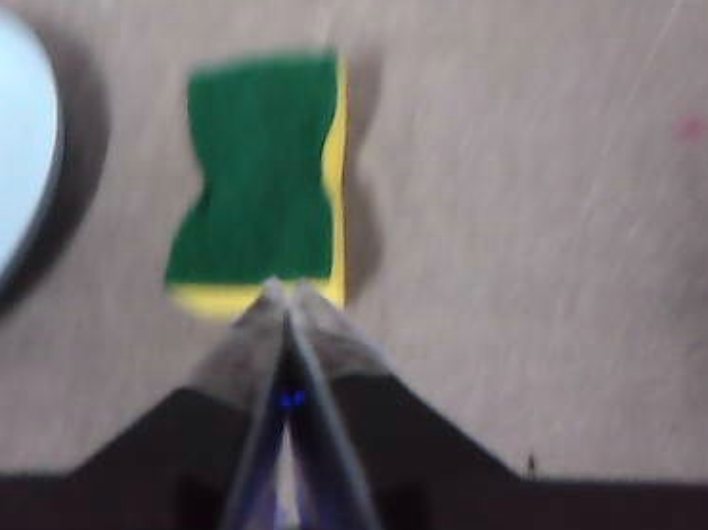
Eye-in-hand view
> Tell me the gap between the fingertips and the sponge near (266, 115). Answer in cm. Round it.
20 cm.
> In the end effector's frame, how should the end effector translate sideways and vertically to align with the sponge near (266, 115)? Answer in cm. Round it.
Left: 1 cm; down: 4 cm.
